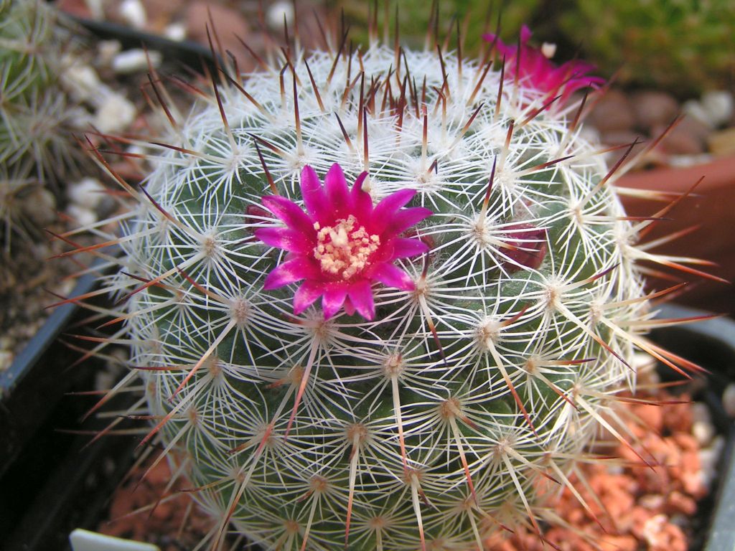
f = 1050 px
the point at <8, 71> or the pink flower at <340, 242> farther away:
The point at <8, 71>
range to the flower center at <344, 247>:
11.9 centimeters
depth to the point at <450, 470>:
12.9 centimeters
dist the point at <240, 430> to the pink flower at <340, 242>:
2.8 centimeters
